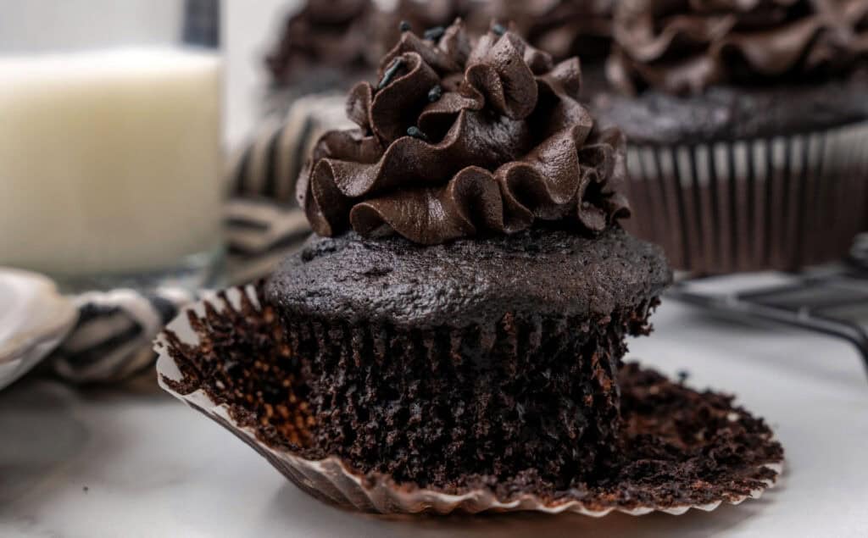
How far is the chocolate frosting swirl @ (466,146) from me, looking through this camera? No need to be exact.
About 266 mm
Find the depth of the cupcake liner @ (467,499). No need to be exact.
About 246 mm
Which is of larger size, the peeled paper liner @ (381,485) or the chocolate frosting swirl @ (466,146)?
The peeled paper liner
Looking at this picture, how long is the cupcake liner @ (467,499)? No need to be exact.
About 106 mm
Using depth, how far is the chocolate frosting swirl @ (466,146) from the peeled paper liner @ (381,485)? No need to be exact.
About 63 mm
